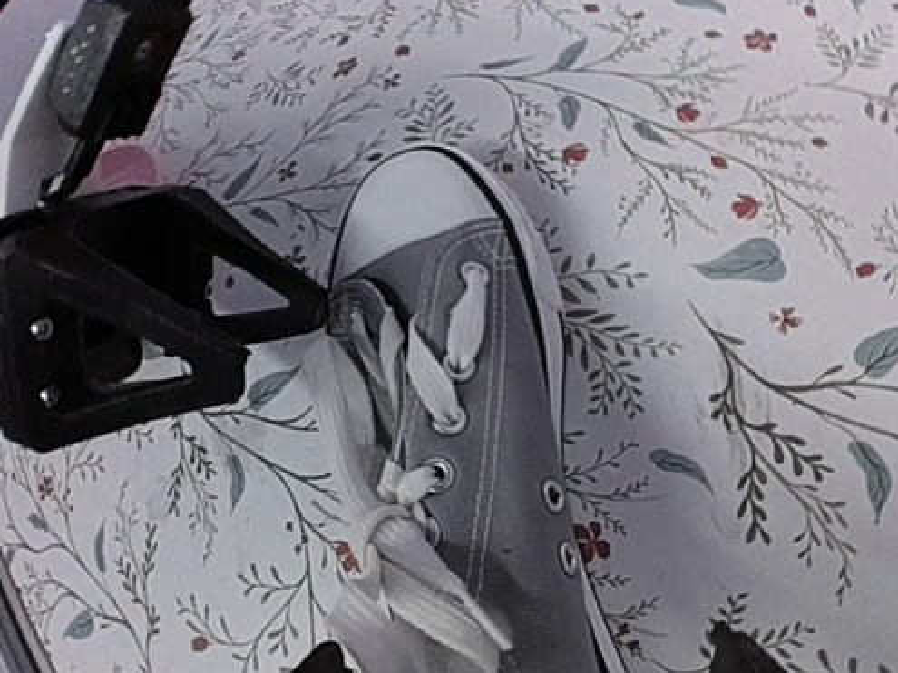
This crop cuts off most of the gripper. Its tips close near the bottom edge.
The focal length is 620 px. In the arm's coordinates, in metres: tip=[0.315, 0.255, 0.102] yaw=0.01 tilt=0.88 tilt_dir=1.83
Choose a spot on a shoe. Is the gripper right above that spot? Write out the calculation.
Shoe: at (468, 619)
Going straight down, the gripper lands at: (623, 635)
Error right in the image ≈ -0.025 m
Error up in the image ≈ 0.008 m
Image right, in the arm's axes = (cos(yaw), sin(yaw)) = (cos(0.01), sin(0.01)) = (1.000, 0.010)
Image up, in the arm's axes = (-sin(yaw), cos(yaw)) = (-0.010, 1.000)
Move = error right × image right + error up × image up = -0.025 × (1.000, 0.010) + 0.008 × (-0.010, 1.000) = (-0.025, 0.008) m
New position = tip + move = (0.315, 0.255) + (-0.025, 0.008) = (0.290, 0.263) m
Length of the move = √((-0.025)² + 0.008²) = 0.026 m
Lined up (within 0.02 m)? 0.026 ≥ 0.02, so no
